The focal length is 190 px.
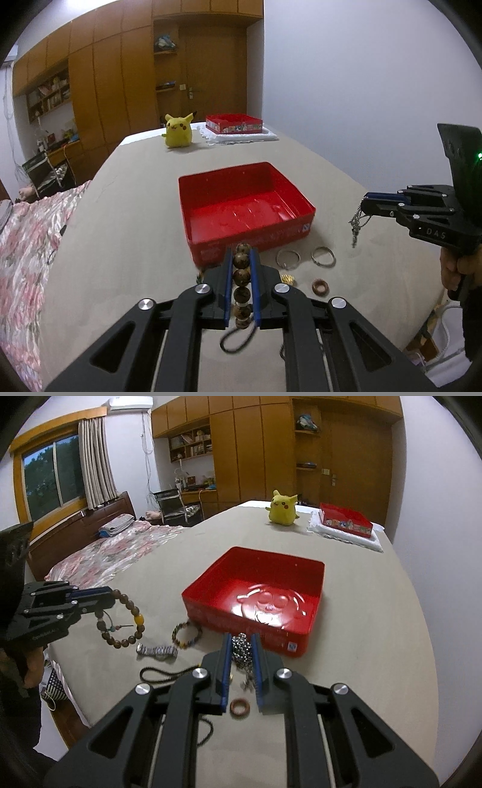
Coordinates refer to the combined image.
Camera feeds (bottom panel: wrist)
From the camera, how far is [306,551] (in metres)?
0.591

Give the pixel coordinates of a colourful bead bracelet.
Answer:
(186,634)

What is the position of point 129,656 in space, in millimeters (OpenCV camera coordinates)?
(-225, 126, 309)

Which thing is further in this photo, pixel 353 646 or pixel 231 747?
pixel 353 646

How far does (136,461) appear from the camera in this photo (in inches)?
80.94

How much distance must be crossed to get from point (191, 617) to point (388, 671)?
410mm

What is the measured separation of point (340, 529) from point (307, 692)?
81.9 cm

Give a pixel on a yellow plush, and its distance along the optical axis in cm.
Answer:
(283, 508), 73.4 cm

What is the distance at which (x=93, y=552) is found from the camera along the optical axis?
1596 mm

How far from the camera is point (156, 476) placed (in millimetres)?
2528

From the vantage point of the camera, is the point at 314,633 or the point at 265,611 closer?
the point at 314,633

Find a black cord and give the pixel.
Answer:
(167,675)

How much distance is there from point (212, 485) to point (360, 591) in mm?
2822

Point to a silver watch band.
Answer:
(158, 651)

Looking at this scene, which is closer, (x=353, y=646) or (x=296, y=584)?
(x=353, y=646)

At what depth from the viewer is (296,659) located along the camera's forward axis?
0.294m

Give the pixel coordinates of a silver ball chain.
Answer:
(241, 653)

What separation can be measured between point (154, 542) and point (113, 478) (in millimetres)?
1625

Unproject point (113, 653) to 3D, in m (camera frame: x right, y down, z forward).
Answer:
(-0.276, 0.127, 0.314)

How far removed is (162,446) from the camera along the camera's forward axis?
7.679 feet

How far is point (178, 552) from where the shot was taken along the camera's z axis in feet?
2.126

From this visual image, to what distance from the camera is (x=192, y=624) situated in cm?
37.4

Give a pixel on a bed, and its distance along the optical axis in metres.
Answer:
(114,550), 1.619 metres
